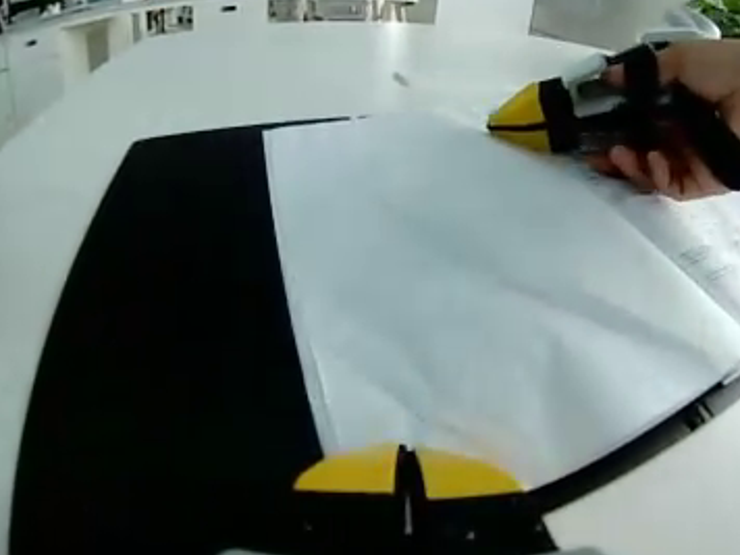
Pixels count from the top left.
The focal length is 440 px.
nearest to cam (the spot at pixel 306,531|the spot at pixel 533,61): spot at pixel 306,531
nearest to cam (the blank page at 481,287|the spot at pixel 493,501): spot at pixel 493,501
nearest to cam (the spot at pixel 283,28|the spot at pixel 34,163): spot at pixel 34,163
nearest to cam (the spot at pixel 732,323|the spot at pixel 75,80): spot at pixel 732,323
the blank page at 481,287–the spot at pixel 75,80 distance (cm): 269.4
